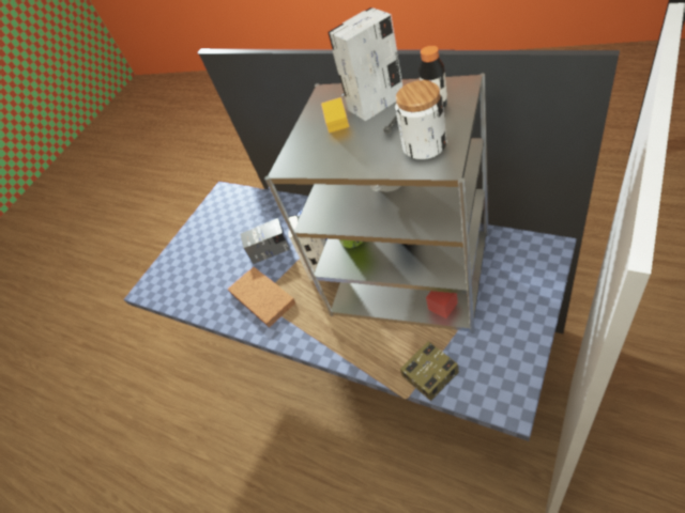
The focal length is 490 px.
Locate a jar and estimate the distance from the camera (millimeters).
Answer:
[421,119], 773 millimeters

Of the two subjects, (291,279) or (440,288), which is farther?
(291,279)

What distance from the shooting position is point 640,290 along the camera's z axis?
1.688 ft

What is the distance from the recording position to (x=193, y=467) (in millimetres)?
1935

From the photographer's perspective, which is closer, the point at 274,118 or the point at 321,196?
the point at 321,196

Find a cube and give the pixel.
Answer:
(441, 302)

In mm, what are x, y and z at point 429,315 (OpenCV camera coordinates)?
(212, 144, 1181)

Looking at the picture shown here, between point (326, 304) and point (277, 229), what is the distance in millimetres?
314

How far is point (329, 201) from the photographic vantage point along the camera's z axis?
3.493ft

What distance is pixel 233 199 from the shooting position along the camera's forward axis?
1680 mm

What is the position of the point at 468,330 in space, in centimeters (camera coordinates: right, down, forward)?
(29.6, 17.5, 114.4)

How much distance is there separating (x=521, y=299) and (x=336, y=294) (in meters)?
0.463

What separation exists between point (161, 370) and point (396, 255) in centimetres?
160.3

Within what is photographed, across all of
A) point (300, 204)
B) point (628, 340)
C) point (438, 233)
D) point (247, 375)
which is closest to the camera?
point (438, 233)

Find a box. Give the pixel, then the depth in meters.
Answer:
[367,62], 0.882 meters

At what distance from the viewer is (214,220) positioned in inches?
64.21

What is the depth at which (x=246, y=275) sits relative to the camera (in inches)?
55.17

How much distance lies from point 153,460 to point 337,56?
180.6cm

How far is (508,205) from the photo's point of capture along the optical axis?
4.976ft

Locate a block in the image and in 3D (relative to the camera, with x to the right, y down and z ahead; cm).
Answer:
[335, 114], at (-1.4, -27.8, 95.3)

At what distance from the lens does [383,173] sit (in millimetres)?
843
